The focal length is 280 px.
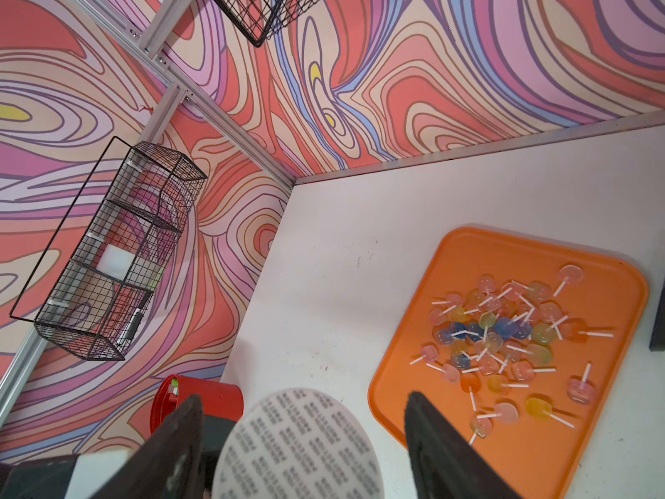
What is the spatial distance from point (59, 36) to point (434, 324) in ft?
2.69

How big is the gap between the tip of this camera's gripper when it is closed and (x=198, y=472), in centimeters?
12.8

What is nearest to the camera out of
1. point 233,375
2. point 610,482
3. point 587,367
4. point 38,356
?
point 610,482

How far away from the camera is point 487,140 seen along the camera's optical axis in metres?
0.53

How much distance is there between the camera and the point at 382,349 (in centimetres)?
47.1

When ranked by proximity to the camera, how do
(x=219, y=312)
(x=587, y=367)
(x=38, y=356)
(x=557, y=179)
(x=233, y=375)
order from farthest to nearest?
(x=219, y=312) > (x=233, y=375) > (x=38, y=356) > (x=557, y=179) > (x=587, y=367)

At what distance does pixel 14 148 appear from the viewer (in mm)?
437

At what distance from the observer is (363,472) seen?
0.09 m

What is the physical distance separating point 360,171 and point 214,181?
1.258 feet

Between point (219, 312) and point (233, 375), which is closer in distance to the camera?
point (233, 375)

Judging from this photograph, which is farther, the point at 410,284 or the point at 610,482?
the point at 410,284

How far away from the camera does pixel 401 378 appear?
1.415ft

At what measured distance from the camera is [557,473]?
30.9 centimetres

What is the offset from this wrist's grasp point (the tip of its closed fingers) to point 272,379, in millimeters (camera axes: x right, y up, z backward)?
(-121, -208, -489)

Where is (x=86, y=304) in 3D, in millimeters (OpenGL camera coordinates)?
(-491, -102, -511)

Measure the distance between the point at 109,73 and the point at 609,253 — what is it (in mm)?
875

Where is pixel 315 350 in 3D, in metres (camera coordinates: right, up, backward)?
(-0.036, -0.185, -0.550)

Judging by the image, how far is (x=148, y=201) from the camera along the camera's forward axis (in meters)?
0.58

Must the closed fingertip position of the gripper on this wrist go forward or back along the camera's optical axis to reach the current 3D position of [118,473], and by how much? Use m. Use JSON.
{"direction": "back", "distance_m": 0.036}

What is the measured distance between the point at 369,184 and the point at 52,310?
2.205 feet

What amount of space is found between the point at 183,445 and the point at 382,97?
1.855 feet

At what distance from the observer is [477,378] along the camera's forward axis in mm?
378

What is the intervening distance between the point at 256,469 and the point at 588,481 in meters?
0.38

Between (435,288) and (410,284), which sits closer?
(435,288)

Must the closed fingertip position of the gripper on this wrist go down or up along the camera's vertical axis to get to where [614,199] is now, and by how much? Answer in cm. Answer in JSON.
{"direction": "up", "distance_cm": 10.8}

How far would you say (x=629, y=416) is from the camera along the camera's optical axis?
0.989 ft

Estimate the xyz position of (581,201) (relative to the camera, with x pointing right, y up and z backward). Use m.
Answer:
(0.325, 0.058, -0.400)
